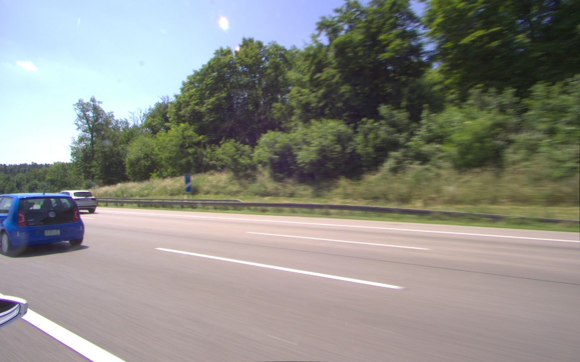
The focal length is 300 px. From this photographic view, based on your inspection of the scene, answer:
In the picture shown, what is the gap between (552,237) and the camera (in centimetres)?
1025

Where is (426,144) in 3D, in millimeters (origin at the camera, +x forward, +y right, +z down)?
(21798, 10022, -2968)

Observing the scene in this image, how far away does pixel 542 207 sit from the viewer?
13487mm

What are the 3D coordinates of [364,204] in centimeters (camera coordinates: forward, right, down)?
(1963, 493, 116)

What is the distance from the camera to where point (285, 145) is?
81.7ft

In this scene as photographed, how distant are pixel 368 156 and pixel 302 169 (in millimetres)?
5390

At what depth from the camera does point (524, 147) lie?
17401 mm

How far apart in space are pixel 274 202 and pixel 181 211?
7.46m

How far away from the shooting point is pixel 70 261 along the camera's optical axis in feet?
21.2

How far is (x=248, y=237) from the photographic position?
983 centimetres

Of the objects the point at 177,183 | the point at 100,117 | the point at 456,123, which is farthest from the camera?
the point at 100,117

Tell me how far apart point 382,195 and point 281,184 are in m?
8.43

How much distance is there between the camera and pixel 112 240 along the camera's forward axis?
9.17 metres

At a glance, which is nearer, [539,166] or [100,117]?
[539,166]

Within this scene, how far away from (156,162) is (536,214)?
5041 centimetres

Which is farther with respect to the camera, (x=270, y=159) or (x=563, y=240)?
(x=270, y=159)

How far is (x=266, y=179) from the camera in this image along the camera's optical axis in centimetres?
2590

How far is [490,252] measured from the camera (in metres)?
7.70

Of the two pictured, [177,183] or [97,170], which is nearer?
[177,183]

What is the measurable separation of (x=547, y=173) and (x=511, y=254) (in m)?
11.3

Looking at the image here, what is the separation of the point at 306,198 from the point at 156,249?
15603 millimetres

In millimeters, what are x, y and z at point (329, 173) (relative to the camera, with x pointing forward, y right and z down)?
(23812, 3166, -1050)

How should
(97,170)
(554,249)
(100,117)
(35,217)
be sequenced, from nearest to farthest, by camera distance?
(35,217) → (554,249) → (97,170) → (100,117)
